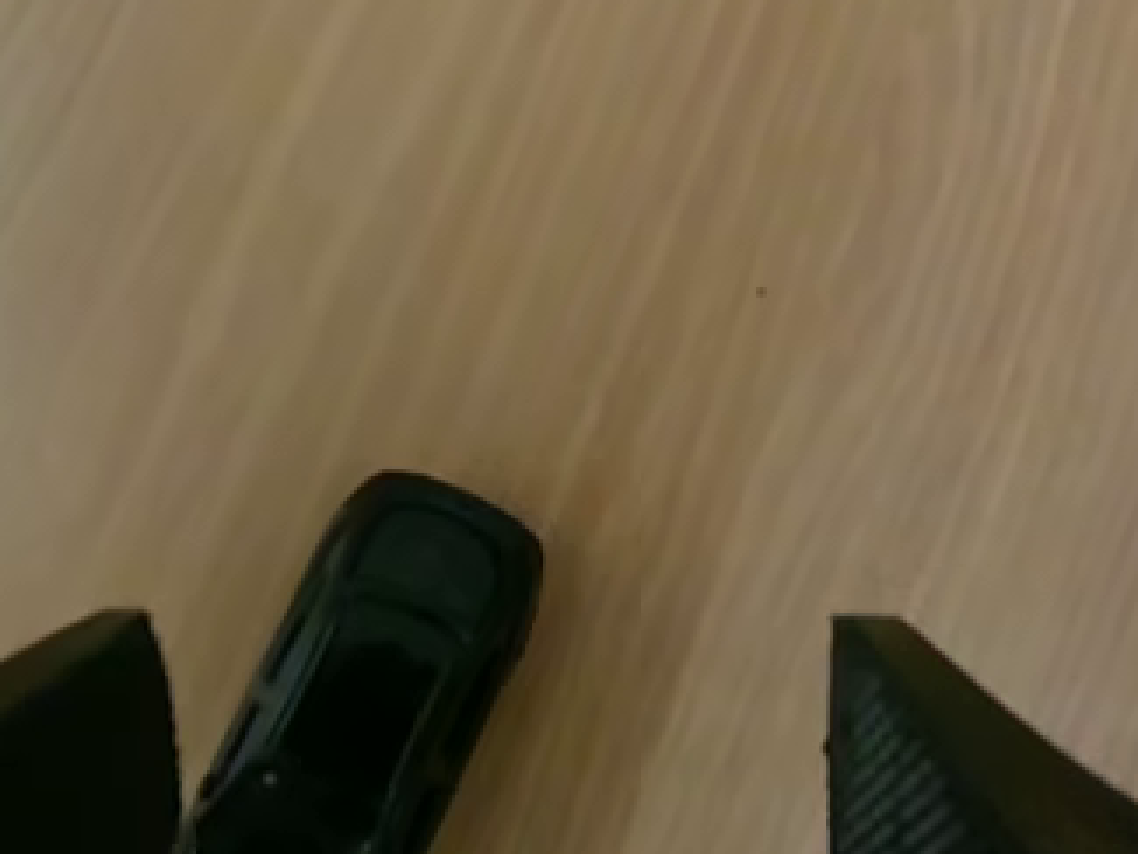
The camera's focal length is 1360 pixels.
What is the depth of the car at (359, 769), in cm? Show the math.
Real size ≈ 2.6 cm
Opposite edges: (240, 711), (442, 809)
Apparent size = √((442 − 240)² + (809 − 711)²) = 225 px
Distance from the camera = focal length × real size / apparent size = 1360 × 2.6 / 225 = 15.7 cm
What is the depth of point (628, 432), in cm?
18.7
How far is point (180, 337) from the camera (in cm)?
18.1
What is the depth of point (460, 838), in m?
0.175
